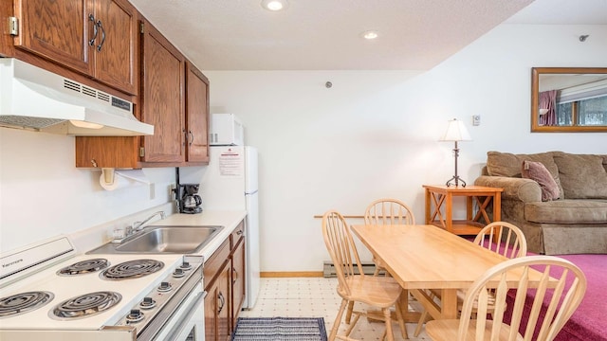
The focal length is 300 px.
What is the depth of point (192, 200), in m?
2.654
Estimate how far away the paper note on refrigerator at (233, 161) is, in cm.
272.3
